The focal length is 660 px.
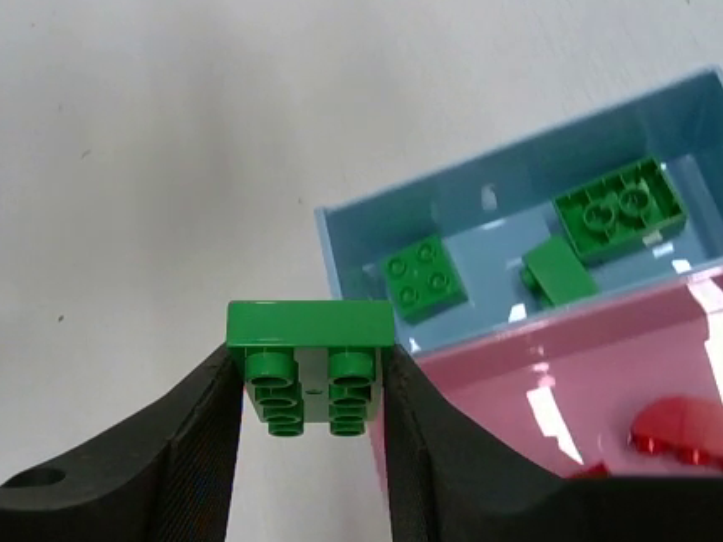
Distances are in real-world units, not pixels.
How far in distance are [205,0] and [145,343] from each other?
0.24 m

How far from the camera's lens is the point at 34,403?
40.4 cm

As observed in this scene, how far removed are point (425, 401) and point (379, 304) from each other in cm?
2.6

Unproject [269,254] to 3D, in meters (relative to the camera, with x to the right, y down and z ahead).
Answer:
(-0.053, -0.009, 0.377)

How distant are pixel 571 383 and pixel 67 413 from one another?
29.2 centimetres

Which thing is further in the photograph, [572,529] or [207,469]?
[207,469]

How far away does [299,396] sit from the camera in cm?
14.3

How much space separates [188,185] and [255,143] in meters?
0.05

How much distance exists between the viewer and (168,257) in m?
0.40

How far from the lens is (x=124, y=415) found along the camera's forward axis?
37.9 cm

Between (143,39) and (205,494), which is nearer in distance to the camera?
(205,494)

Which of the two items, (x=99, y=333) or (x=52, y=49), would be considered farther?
(x=52, y=49)

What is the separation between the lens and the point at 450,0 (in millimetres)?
387

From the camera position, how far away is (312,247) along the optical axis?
370 millimetres

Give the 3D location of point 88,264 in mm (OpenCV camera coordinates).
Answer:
(-178, -4, 422)

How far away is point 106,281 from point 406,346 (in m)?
0.21

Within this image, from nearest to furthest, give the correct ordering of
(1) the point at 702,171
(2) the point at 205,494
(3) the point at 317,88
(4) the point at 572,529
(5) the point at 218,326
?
(4) the point at 572,529
(2) the point at 205,494
(1) the point at 702,171
(5) the point at 218,326
(3) the point at 317,88

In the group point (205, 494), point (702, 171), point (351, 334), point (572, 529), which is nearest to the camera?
point (572, 529)

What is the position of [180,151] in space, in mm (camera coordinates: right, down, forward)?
(-117, -77, 422)

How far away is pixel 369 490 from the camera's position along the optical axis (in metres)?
0.32

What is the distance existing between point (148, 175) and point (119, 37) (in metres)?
0.12

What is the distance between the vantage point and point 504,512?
0.04 metres

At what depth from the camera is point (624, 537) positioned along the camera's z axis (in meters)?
0.03
